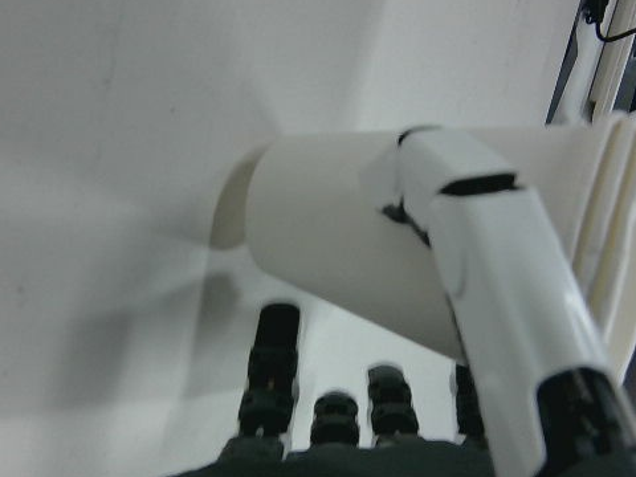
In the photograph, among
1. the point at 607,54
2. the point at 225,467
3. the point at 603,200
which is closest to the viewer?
the point at 225,467

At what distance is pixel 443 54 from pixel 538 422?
0.281 metres

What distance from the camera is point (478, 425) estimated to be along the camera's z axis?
0.157 meters

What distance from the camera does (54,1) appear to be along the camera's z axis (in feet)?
0.500

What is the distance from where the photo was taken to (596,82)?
93.1 cm

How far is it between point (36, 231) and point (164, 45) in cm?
6.4

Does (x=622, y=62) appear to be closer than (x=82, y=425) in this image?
No

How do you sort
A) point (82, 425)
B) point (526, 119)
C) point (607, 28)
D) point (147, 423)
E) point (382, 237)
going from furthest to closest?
1. point (607, 28)
2. point (526, 119)
3. point (147, 423)
4. point (82, 425)
5. point (382, 237)

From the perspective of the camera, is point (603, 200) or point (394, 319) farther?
point (394, 319)

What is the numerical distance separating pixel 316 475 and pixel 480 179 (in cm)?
5.2

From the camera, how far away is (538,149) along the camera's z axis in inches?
5.24

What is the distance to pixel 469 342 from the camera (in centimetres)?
8.5

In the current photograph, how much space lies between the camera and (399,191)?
4.99 inches

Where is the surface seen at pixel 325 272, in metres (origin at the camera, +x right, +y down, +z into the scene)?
(0.002, 0.009, 0.165)

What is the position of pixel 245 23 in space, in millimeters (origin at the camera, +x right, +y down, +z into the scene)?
(-23, -70, 205)

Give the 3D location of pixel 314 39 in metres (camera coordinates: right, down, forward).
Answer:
(-0.001, -0.075, 0.236)

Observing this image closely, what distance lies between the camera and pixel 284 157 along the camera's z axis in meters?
0.184

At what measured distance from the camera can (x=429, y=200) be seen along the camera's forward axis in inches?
3.98

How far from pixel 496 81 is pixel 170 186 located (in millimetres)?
267

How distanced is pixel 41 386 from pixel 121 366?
0.027m

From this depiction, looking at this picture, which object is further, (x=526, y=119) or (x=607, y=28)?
(x=607, y=28)

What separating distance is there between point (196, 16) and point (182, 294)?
90 mm

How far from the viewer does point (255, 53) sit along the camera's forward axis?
0.212 meters
